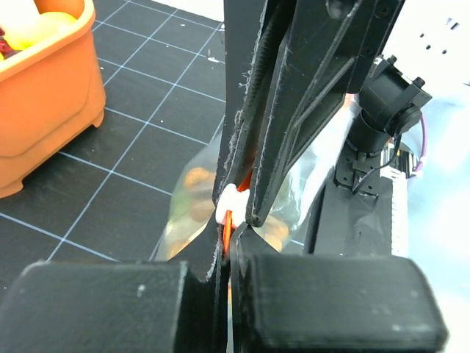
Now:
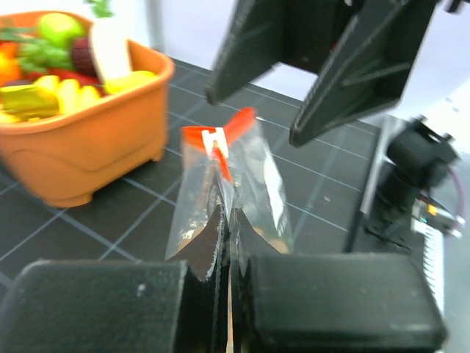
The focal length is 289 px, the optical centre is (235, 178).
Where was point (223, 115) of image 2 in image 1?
[171, 58]
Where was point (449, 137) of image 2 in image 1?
[423, 83]
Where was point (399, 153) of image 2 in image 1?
[368, 100]
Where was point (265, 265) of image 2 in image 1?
on the gripper
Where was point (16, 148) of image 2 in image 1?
out of view
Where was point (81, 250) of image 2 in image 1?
[24, 249]
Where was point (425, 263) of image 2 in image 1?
[392, 209]
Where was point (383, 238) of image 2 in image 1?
[353, 189]
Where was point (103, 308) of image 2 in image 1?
on the gripper
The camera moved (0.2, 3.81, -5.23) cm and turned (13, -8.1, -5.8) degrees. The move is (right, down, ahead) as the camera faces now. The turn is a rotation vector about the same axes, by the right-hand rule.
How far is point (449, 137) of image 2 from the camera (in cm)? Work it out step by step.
Same point in image 1: (423, 83)
Lens distortion: small
Without the rotation = (423, 83) rotated by (-13, 8.1, 5.8) degrees = (484, 168)
Shift in x = 484 - 449 = 35 px
Pixels from centre = 484 - 235 = 249 px
Depth = (focal length * move right - pixels from centre * move ahead) / shift = (289 * 0.2 - 249 * (-5.23)) / 35 = (57.8 - (-1302.27)) / 35 = 1360.07 / 35 = 38.9 cm
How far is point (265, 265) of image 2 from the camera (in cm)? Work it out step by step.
Same point in image 1: it moves with the camera, so can't triangulate
Estimated depth ~ 3.4 cm
